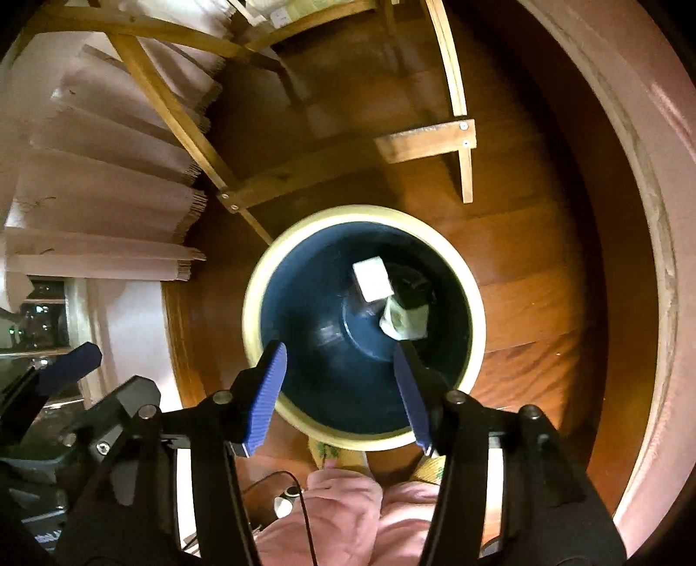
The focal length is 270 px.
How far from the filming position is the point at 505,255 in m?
0.410

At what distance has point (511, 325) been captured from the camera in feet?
1.314

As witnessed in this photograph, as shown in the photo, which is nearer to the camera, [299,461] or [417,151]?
[417,151]

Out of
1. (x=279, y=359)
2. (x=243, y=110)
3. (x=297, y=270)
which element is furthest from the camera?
(x=243, y=110)

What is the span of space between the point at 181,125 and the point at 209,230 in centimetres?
36.7

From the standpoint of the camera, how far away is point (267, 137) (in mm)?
599

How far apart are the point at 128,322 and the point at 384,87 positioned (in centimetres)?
83.2

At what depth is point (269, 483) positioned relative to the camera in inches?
22.74

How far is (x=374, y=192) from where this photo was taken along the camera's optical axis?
48.8 centimetres

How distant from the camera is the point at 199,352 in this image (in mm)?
656

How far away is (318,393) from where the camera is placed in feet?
1.016

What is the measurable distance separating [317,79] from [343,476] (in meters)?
0.914

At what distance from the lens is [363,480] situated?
0.380 meters

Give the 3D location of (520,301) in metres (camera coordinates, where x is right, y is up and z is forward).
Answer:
(0.308, -0.048, 0.397)

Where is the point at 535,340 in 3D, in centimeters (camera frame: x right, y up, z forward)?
(34.2, -11.9, 38.3)

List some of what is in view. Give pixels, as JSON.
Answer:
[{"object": "green carton", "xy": [405, 320]}]

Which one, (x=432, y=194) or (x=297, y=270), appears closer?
(x=297, y=270)

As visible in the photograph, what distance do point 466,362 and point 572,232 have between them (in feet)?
1.256
